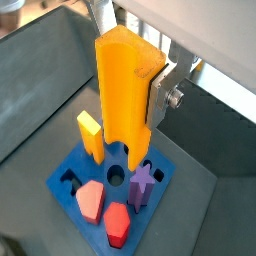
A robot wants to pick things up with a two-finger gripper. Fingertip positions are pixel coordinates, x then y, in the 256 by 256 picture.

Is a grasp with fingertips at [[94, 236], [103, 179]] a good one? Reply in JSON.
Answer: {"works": false, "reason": "blocked"}

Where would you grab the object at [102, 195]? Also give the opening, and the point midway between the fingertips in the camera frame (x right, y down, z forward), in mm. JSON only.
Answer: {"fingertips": [[76, 214], [109, 188]], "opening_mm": 77, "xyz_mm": [-67, 117, 332]}

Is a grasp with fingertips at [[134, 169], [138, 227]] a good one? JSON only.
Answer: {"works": false, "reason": "slips"}

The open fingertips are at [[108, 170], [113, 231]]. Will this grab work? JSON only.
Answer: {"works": false, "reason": "finger_hits_object"}

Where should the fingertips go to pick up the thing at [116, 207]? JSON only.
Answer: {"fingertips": [[99, 227], [134, 221]]}

